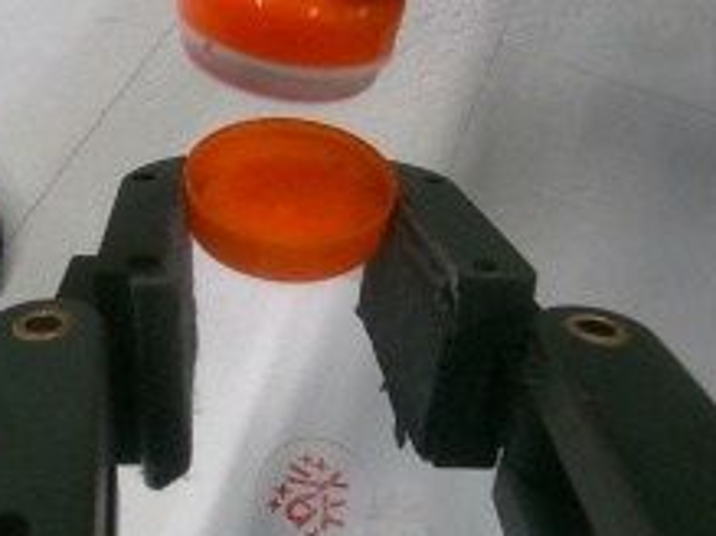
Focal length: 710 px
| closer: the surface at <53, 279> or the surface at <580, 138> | the surface at <53, 279> |
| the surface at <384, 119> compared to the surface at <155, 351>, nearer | the surface at <155, 351> |
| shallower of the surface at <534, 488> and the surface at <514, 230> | the surface at <534, 488> |
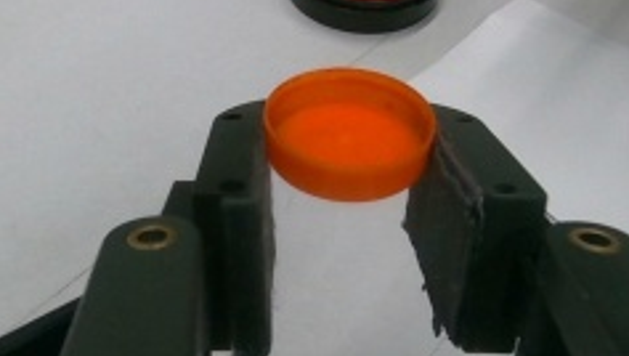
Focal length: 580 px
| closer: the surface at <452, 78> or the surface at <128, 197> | the surface at <128, 197> |
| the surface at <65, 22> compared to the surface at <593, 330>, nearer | the surface at <593, 330> |
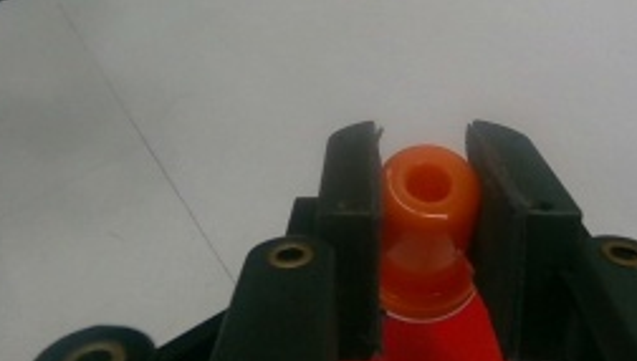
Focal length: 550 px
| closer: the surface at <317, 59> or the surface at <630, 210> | the surface at <630, 210> |
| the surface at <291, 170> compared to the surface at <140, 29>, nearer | the surface at <291, 170> |
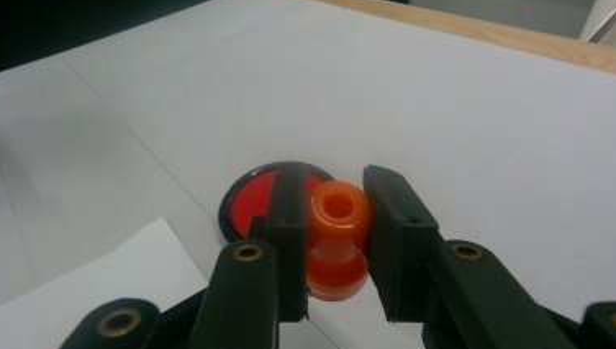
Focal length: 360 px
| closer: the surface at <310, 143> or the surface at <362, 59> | the surface at <310, 143> |
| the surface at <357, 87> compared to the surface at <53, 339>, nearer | the surface at <53, 339> |
